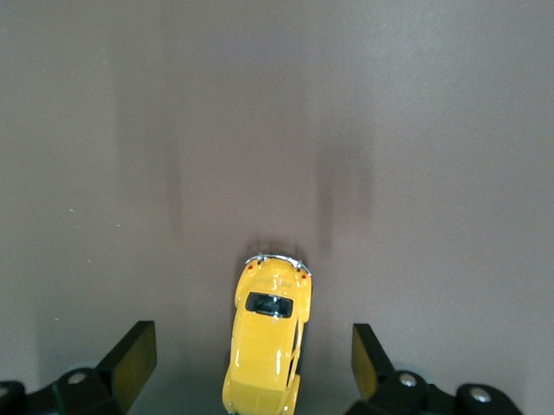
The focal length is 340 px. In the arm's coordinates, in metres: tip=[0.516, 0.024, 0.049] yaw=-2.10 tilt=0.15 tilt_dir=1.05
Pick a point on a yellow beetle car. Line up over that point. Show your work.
Yellow beetle car: pixel (273, 289)
Going straight down, the gripper lands at: (262, 317)
Gap right in the picture ≈ 0.005 m
Gap up in the picture ≈ 0.013 m
Picture right, in the arm's axes = (cos(yaw), sin(yaw)) = (cos(-2.10), sin(-2.10)) = (-0.505, -0.863)
Picture up, in the arm's axes = (-sin(yaw), cos(yaw)) = (0.863, -0.505)
Move = gap right × picture right + gap up × picture up = 0.005 × (-0.505, -0.863) + 0.013 × (0.863, -0.505) = (0.009, -0.011) m
New position = tip + move = (0.516, 0.024) + (0.009, -0.011) = (0.525, 0.013) m
Length of the move = √(0.009² + (-0.011)²) = 0.014 m
Lined up before the move (within 0.02 m)? 0.014 < 0.02, so yes
